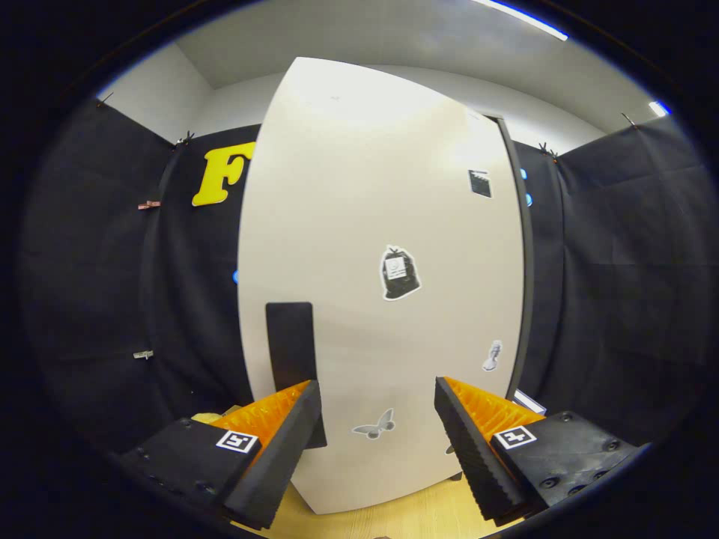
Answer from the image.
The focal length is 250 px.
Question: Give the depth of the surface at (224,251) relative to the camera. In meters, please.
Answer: 0.770 m.

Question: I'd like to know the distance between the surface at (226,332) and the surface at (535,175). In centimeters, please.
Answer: 147.8 cm.

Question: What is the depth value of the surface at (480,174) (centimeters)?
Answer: 27.9 cm.

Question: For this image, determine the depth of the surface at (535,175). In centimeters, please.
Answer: 83.6 cm.

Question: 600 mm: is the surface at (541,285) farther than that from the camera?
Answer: Yes.

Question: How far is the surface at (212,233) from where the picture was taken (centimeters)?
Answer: 77.2 cm.

